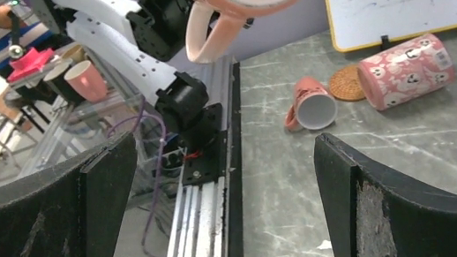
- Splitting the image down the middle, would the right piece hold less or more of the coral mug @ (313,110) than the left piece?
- more
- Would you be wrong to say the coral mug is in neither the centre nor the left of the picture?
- no
